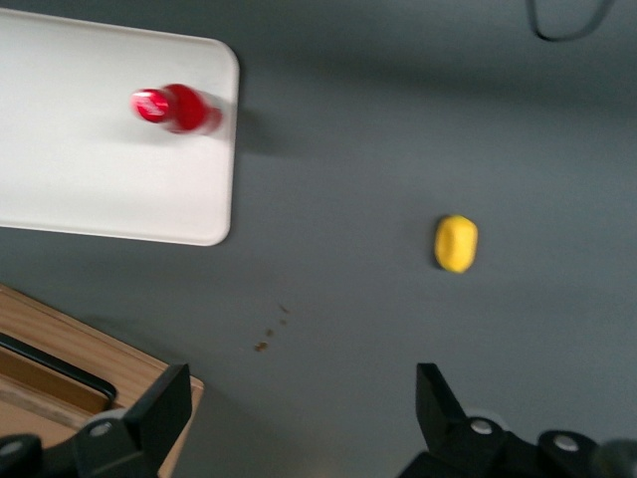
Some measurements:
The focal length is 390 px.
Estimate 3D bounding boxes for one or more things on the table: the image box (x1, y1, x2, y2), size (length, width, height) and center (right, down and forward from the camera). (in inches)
1. yellow lemon: [435, 215, 478, 273], [3.1, 1.7, 2.0], [7.6, 0.1, 21.4] in

